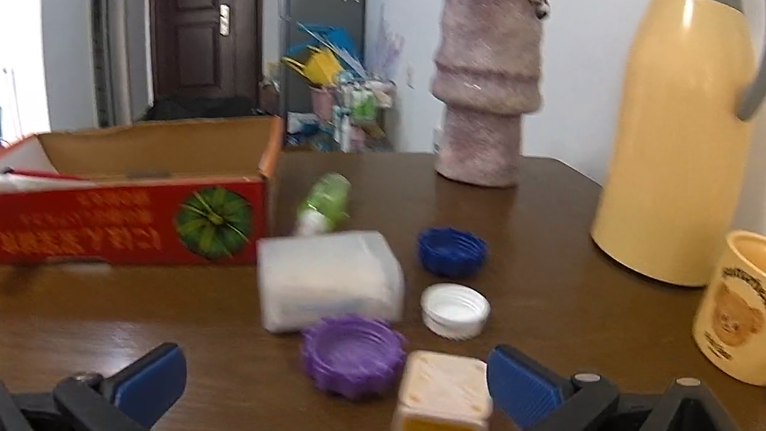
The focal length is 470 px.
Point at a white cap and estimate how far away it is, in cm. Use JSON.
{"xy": [455, 309], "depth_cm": 27.7}
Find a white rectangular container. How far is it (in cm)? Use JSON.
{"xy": [328, 281], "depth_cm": 26.8}
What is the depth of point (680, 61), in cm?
27.3
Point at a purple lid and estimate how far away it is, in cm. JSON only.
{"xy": [351, 353], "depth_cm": 23.3}
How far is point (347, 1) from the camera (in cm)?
269.3
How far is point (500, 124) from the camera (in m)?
0.496
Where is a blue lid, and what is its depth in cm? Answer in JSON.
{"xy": [452, 251], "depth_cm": 34.4}
